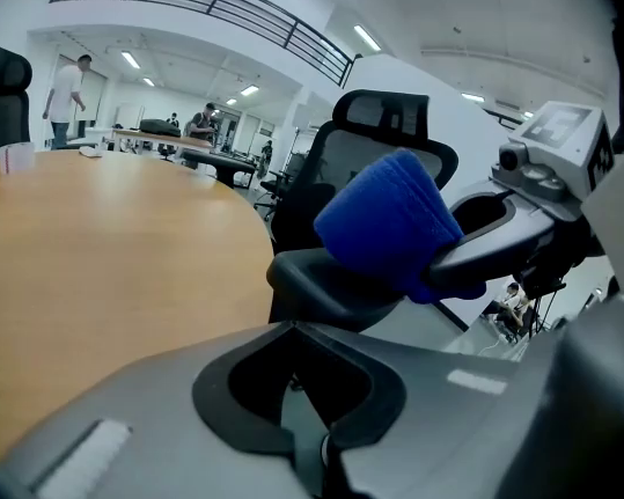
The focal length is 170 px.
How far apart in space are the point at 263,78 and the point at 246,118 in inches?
83.50

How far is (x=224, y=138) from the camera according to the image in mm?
4581

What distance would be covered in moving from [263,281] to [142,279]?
129mm

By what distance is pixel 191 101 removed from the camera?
3.987 m

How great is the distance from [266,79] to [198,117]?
68.71 inches

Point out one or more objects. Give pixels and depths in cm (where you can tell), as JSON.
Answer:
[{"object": "black chair armrest", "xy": [331, 284]}, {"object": "blue cloth", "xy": [389, 227], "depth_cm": 10.4}]

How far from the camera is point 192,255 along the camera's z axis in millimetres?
182

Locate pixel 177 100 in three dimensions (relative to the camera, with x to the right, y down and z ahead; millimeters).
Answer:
(-4487, -5121, 3694)

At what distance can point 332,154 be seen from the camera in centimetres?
58.2

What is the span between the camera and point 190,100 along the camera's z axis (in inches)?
155.34

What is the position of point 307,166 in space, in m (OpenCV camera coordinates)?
(-0.014, -0.322, 0.631)

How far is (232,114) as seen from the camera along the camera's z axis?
4318 mm

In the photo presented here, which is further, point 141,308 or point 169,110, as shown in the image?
point 169,110

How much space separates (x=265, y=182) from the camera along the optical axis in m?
2.211

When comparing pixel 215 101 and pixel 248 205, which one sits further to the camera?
pixel 215 101

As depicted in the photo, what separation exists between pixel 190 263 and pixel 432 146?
63.3 centimetres

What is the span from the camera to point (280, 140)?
3.071 meters

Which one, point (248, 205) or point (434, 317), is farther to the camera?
point (434, 317)
